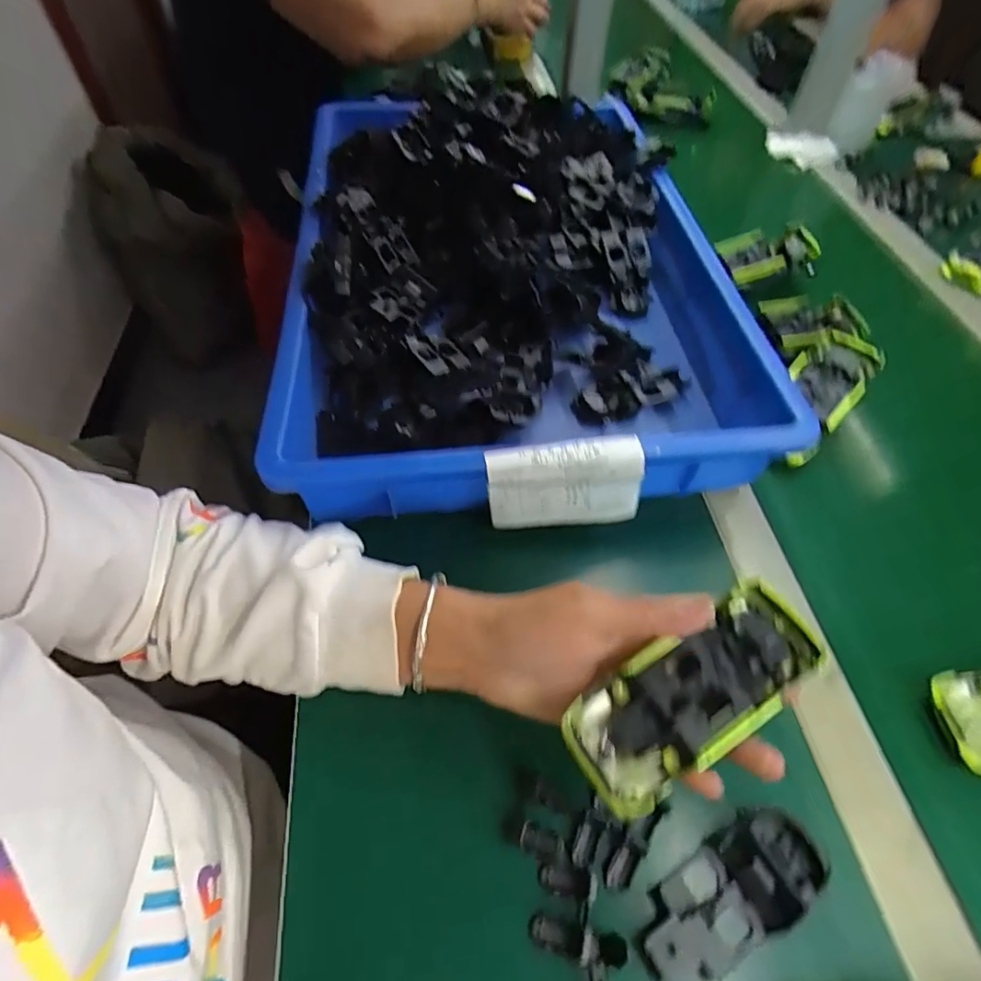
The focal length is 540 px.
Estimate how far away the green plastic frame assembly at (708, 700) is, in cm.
26.4
